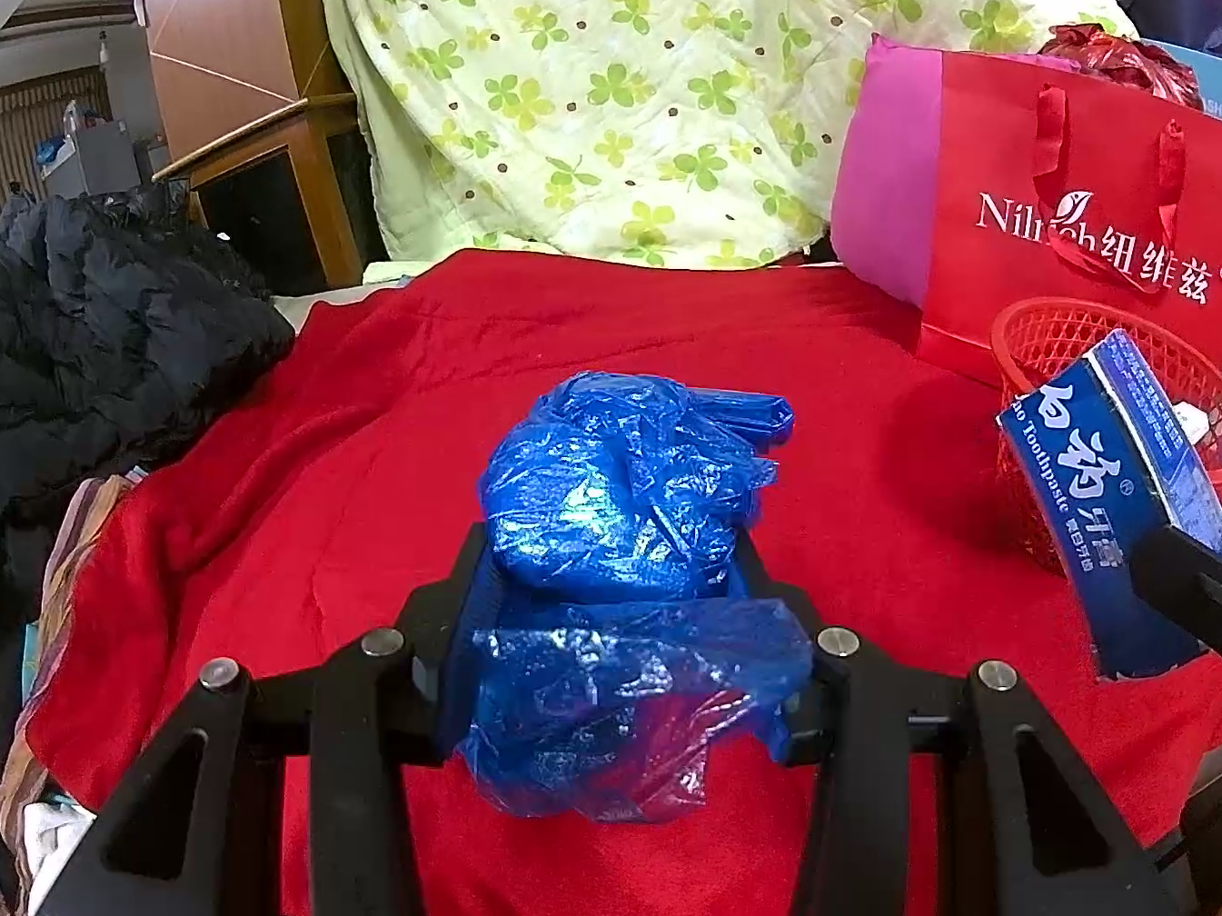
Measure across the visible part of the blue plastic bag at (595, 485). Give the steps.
Actual size ≈ 5.6 cm
Endpoints: (486, 468), (755, 512)
Size in the image = √((755 - 486)² + (512 - 468)²) = 273 px
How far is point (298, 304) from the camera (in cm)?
91.8
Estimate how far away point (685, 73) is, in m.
0.945
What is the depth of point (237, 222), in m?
0.942
